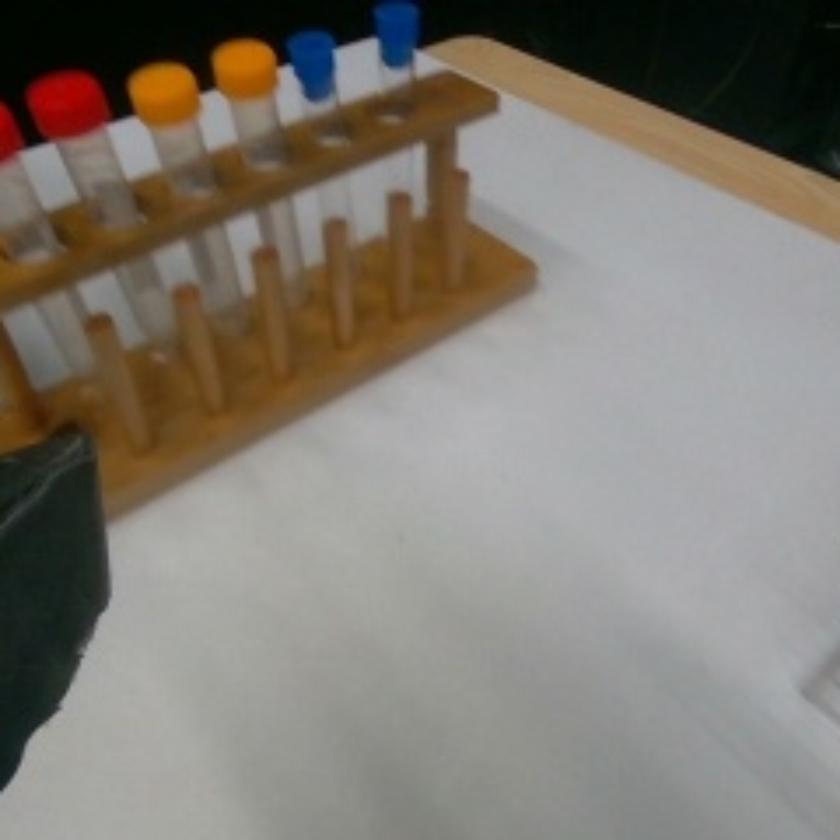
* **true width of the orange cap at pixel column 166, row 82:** 20 millimeters
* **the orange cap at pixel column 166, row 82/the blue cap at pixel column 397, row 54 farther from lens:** the blue cap
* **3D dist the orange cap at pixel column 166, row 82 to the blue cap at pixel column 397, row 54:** 99 millimeters
